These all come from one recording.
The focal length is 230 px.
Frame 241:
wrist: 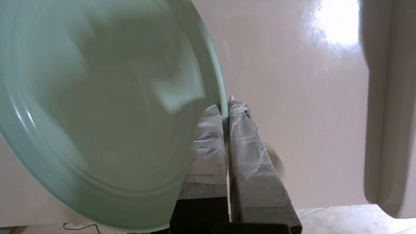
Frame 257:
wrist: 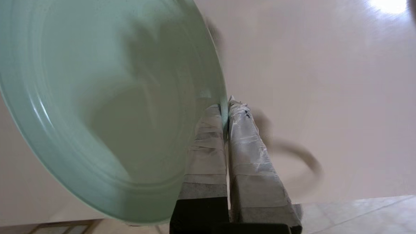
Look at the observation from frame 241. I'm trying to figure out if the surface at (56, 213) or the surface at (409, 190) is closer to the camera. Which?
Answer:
surface at (409, 190)
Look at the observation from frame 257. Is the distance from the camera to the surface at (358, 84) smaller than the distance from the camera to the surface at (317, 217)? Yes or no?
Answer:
yes
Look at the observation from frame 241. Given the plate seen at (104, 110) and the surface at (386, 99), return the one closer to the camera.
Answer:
surface at (386, 99)
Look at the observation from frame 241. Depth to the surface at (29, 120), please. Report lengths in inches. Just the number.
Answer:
7.5
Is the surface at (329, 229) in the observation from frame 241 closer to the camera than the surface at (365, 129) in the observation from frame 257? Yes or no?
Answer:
no
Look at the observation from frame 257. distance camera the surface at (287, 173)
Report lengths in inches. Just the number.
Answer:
7.2
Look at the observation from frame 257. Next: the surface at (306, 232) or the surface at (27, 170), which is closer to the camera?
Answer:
surface at (27, 170)
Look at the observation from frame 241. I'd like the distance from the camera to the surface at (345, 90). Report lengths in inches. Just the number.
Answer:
6.0
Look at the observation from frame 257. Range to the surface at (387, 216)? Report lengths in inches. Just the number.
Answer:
46.7
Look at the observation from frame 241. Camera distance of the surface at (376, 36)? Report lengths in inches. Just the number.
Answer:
5.5
